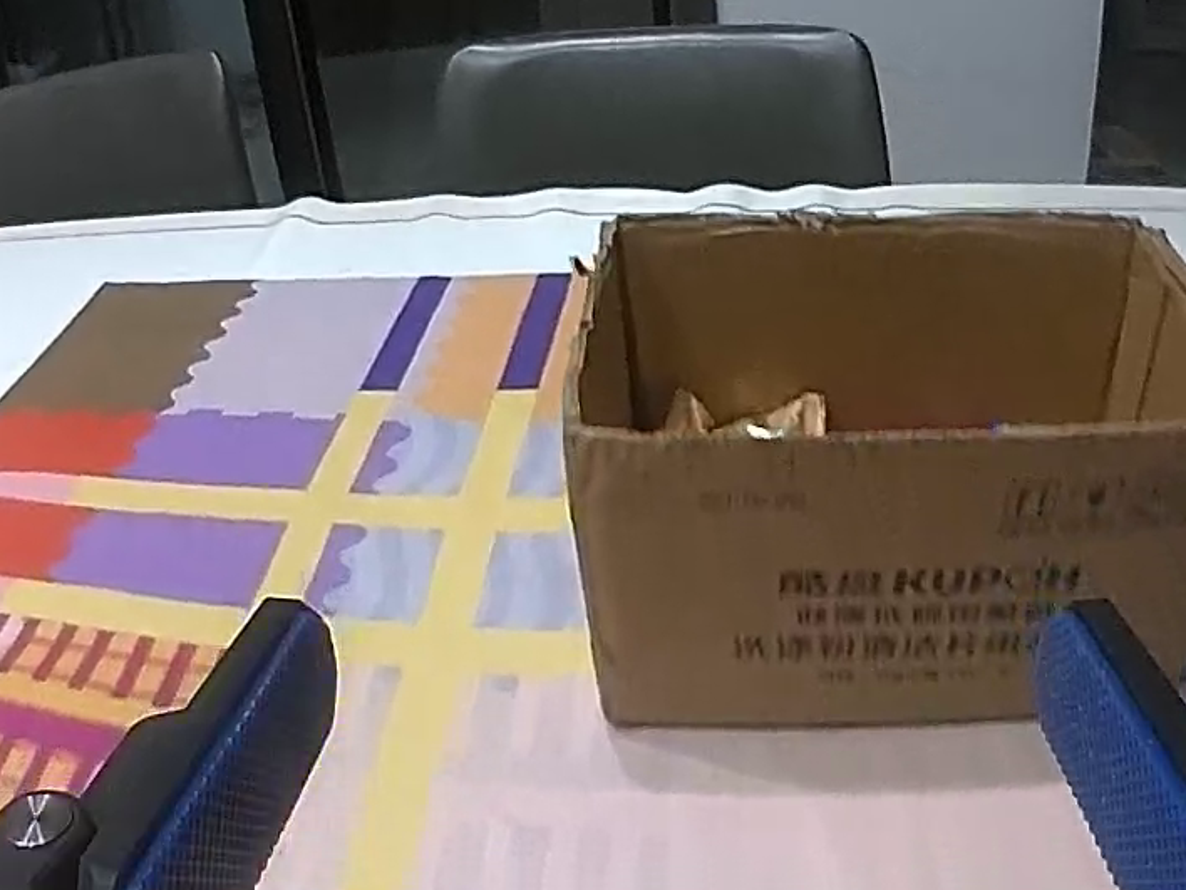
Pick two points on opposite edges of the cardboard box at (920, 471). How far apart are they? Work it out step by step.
True size ≈ 20.1 cm
Edge pixels: (919, 220), (921, 720)
Apparent size = √((921 - 919)² + (720 - 220)²) = 500 px
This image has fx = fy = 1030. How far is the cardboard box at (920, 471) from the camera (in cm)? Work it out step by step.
Depth = focal length × true size / apparent size = 1030 × 20.1 / 500 = 41.4 cm
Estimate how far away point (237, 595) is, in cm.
45.5
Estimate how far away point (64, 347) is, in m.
0.659
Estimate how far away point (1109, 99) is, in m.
2.951
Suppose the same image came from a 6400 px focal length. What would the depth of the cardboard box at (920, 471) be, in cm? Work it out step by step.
Depth = focal length × true size / apparent size = 6400 × 20.1 / 500 = 257.3 cm
